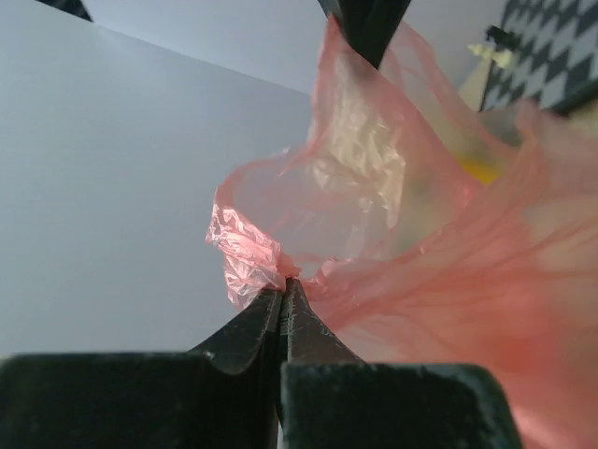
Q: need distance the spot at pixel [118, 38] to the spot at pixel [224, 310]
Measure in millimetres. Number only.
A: 804
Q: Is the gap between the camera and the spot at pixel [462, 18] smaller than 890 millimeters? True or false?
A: true
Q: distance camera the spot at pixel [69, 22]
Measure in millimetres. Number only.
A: 982
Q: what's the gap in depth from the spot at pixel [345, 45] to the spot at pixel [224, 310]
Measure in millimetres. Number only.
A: 480
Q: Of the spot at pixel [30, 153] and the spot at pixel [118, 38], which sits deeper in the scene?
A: spot at pixel [118, 38]
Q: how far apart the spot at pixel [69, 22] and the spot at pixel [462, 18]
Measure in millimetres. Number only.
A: 1001
